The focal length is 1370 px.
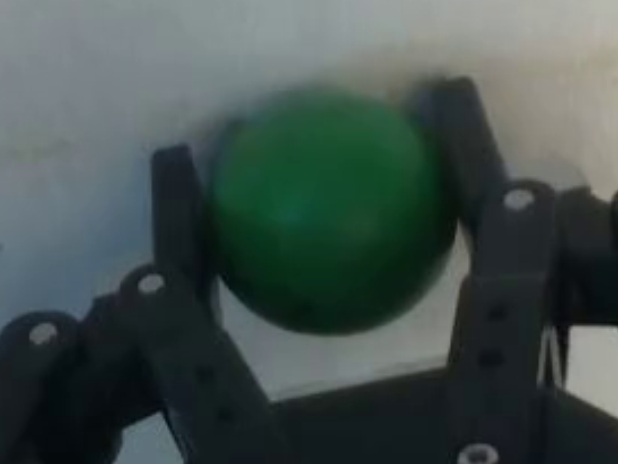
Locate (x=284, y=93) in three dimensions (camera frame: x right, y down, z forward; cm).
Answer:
(-0.5, -2.5, 25.7)

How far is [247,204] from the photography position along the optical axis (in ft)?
0.775

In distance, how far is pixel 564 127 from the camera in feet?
0.871

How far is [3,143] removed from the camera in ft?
0.851

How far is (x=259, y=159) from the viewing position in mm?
238

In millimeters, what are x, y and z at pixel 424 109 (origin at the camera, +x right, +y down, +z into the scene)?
(21, -22, 261)

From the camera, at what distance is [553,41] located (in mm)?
256

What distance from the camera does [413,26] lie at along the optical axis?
0.252m

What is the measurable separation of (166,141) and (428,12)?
0.173ft

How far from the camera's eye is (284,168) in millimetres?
234

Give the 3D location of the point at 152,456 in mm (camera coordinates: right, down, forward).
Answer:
(-35, 51, 307)

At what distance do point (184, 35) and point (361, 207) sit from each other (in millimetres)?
48

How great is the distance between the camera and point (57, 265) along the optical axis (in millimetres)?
275

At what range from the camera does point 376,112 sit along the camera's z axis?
0.243 metres
